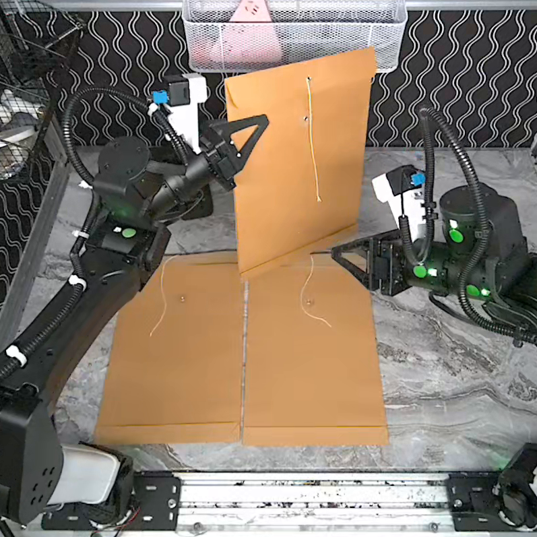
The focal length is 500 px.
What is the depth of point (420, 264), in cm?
56.7
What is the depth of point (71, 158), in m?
0.512
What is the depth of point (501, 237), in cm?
47.6
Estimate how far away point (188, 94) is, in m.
0.589
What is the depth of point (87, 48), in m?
1.060
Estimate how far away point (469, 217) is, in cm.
47.7
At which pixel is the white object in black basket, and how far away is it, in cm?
(11, 122), 87.1 cm
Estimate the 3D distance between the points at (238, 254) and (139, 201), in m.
0.228
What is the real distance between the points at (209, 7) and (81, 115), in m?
0.452
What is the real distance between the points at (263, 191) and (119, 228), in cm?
19.7
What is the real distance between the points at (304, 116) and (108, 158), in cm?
27.9
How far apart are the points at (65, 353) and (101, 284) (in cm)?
9.7
